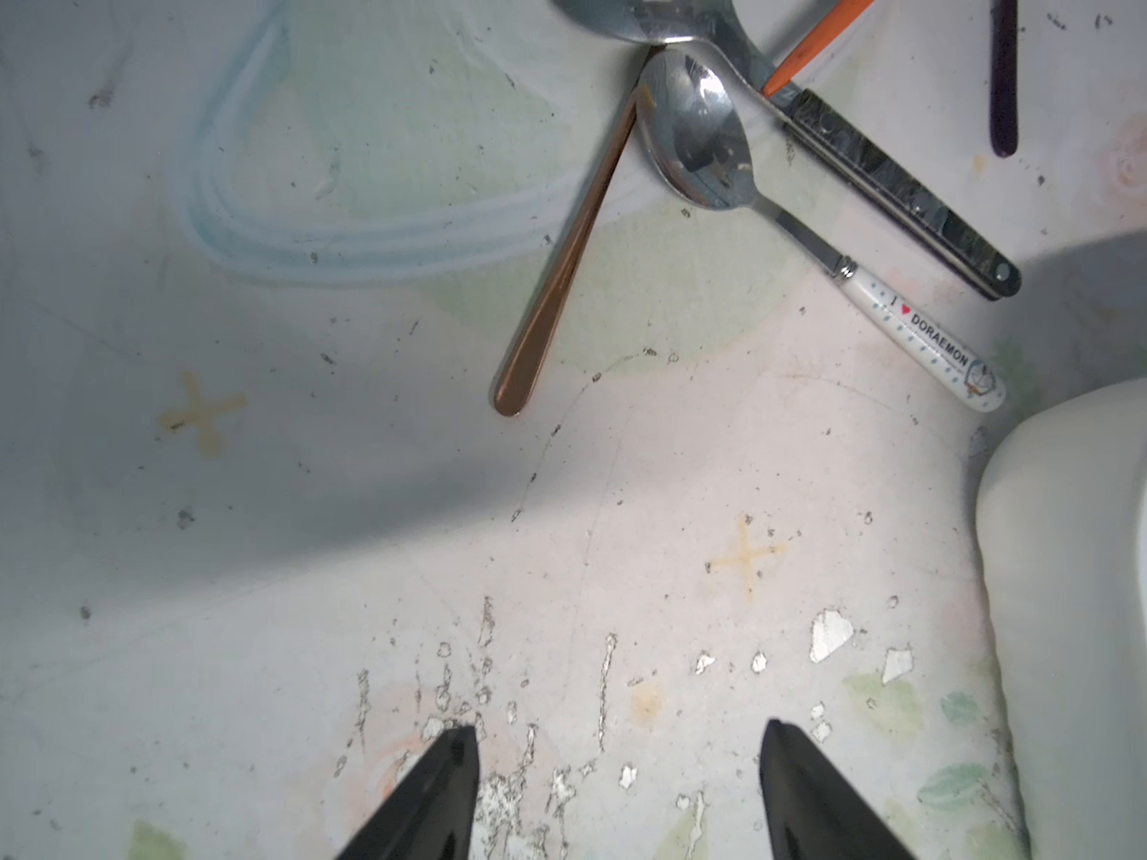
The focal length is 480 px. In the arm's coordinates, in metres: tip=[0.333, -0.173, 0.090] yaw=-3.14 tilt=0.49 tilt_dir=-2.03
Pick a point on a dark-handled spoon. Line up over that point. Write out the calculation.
Dark-handled spoon: pixel (898, 185)
Where the gripper would land: (575, 590)
Gap right in the image ≈ 0.118 m
Gap up in the image ≈ 0.137 m
Image right, in the arm's axes = (cos(yaw), sin(yaw)) = (cos(-3.14), sin(-3.14)) = (-1.000, -0.002)
Image up, in the arm's axes = (-sin(yaw), cos(yaw)) = (0.002, -1.000)
Move = gap right * image right + gap up * image up = 0.118 * (-1.000, -0.002) + 0.137 * (0.002, -1.000) = (-0.118, -0.137) m
Target = tip + move = (0.333, -0.173) + (-0.118, -0.137) = (0.215, -0.310) m
Length of the move = sqrt((-0.118)^2 + (-0.137)^2) = 0.181 m
Lined up before moving (within 0.02 m)? 0.181 >= 0.02, so no
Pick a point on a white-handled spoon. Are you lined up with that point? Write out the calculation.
White-handled spoon: pixel (699, 133)
Where the gripper would land: (575, 590)
Gap right in the image ≈ 0.042 m
Gap up in the image ≈ 0.148 m
Image right, in the arm's axes = (cos(yaw), sin(yaw)) = (cos(-3.14), sin(-3.14)) = (-1.000, -0.002)
Image up, in the arm's axes = (-sin(yaw), cos(yaw)) = (0.002, -1.000)
Move = gap right * image right + gap up * image up = 0.042 * (-1.000, -0.002) + 0.148 * (0.002, -1.000) = (-0.042, -0.148) m
Target = tip + move = (0.333, -0.173) + (-0.042, -0.148) = (0.291, -0.321) m
Length of the move = sqrt((-0.042)^2 + (-0.148)^2) = 0.154 m
Lined up (within 0.02 m)? 0.154 >= 0.02, so no
